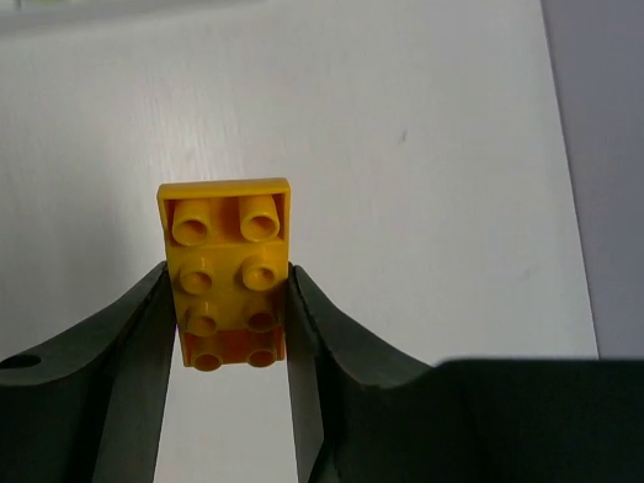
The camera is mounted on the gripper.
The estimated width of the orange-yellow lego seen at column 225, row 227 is 0.031 meters.
